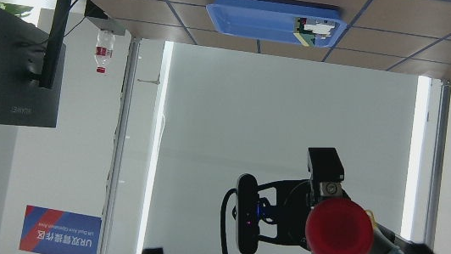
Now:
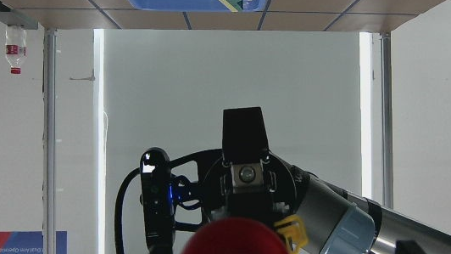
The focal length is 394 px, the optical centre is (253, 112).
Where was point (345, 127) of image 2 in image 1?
[392, 165]
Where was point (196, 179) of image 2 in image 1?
[274, 203]
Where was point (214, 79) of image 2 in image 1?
[269, 98]
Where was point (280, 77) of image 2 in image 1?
[333, 106]
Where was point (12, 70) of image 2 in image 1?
[98, 69]
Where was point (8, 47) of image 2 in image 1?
[98, 48]
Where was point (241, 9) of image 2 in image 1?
[312, 44]
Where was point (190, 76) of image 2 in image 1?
[247, 92]
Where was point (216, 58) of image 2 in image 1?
[274, 79]
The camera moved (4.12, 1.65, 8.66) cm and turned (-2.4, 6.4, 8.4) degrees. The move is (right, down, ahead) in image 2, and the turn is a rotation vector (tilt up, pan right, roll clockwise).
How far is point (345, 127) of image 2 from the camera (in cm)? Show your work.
In image 1: (392, 165)
Lens distortion: small
Without the rotation = (392, 165) rotated by (2.4, -6.4, -8.4) degrees = (349, 130)
Disparity in x = 349 - 345 = 4 px, too small to triangulate
Depth ≈ 241.2 cm
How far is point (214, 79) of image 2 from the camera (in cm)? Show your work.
In image 1: (269, 98)
Lens distortion: small
Without the rotation = (269, 98) rotated by (2.4, -6.4, -8.4) degrees = (222, 82)
Disparity in x = 222 - 214 = 8 px, too small to triangulate
Depth ≈ 238.1 cm
